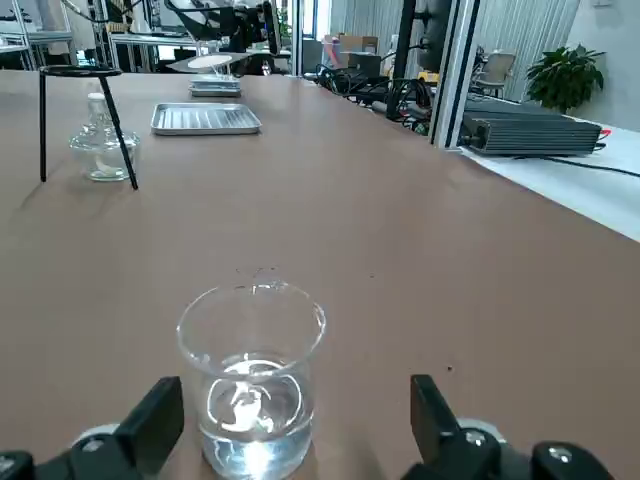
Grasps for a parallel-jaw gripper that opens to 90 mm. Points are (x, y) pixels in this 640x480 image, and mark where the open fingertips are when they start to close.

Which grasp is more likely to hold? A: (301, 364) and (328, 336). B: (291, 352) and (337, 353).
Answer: B

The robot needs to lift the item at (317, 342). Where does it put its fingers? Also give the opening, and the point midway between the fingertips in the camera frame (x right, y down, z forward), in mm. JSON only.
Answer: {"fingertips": [[278, 329], [360, 339]], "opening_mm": 54, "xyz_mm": [-1, 60, 250]}

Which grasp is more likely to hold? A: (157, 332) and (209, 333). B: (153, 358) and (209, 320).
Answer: A

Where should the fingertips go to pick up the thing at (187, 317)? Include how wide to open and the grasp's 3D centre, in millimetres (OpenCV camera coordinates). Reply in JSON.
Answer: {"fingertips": [[147, 339], [218, 336]], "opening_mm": 43, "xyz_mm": [-86, 60, 242]}

